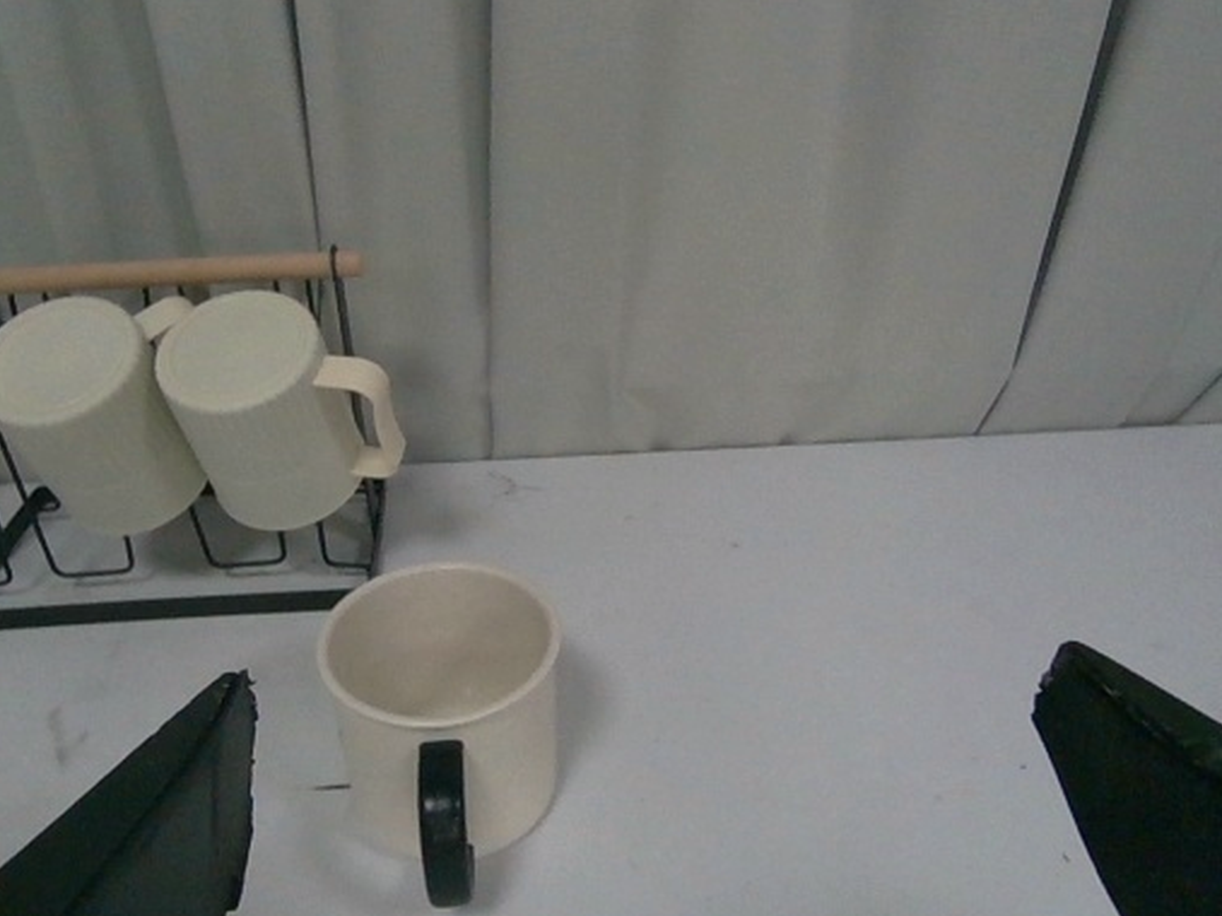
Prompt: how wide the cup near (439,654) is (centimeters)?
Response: about 8.3cm

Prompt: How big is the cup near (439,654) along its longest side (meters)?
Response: about 0.135m

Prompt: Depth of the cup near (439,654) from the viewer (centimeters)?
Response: about 43.3cm

